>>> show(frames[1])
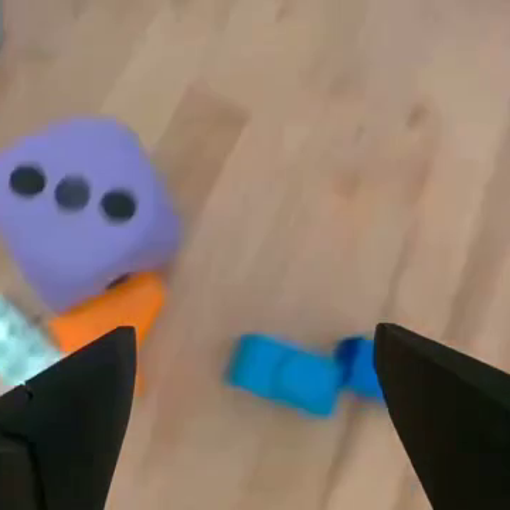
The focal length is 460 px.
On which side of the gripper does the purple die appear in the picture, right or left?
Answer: left
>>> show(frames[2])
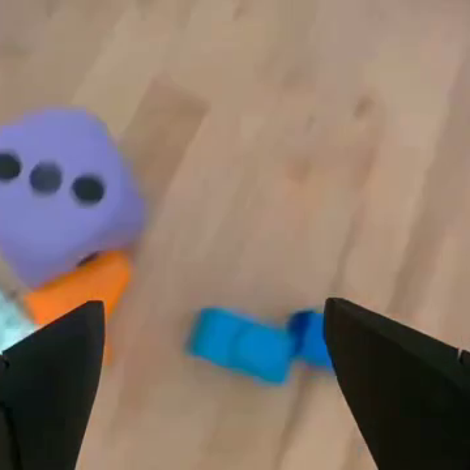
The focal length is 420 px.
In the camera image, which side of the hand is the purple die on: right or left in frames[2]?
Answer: left
